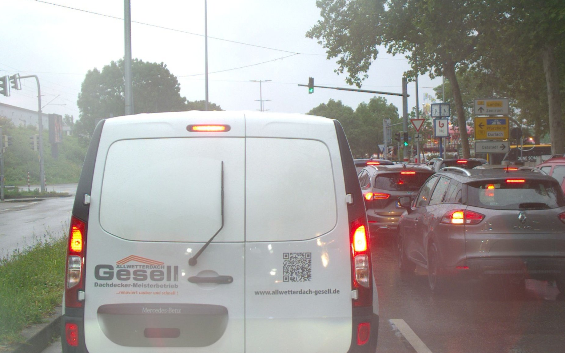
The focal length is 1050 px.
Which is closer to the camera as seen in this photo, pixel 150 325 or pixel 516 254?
pixel 150 325

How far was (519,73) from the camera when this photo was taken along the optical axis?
168 feet

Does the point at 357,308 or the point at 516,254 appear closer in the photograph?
the point at 357,308

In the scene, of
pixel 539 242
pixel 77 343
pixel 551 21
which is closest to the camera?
pixel 77 343

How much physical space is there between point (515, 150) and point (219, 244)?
3937cm

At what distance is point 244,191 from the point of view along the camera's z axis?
18.0 ft

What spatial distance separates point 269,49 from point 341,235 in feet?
3.42

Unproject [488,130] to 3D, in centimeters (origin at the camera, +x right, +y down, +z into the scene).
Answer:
(852, -189, 4354)

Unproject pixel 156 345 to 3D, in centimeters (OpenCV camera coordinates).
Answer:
(-65, 87, 545)

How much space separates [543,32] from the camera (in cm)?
3351

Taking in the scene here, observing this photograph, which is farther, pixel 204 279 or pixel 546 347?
pixel 546 347

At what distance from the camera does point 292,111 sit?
555cm

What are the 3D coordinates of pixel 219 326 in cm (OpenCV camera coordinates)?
(-33, 77, 547)

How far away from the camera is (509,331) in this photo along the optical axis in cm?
1131

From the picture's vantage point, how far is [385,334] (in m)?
5.53

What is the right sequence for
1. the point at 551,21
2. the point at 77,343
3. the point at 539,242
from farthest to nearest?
the point at 551,21 > the point at 539,242 > the point at 77,343

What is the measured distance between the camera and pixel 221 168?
5507 mm

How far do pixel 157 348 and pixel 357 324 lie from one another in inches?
41.5

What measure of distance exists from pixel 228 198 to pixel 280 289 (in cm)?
54

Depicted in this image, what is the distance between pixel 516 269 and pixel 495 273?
23 cm

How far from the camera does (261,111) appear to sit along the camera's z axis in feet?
18.2

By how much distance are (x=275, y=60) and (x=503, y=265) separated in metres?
6.68

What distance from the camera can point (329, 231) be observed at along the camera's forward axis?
5.51m
